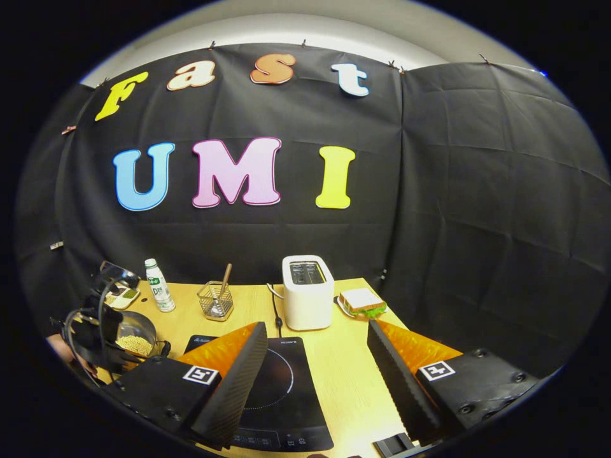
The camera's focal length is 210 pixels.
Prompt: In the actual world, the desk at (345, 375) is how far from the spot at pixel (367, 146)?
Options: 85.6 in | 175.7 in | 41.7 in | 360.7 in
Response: 41.7 in

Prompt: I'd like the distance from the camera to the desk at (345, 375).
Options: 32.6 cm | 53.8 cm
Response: 32.6 cm

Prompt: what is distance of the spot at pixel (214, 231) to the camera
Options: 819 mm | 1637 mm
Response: 819 mm

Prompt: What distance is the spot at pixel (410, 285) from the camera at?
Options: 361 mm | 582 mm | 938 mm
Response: 938 mm

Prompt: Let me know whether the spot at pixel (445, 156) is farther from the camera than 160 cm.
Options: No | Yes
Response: No

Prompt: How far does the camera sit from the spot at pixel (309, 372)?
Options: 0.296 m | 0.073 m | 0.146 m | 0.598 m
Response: 0.296 m

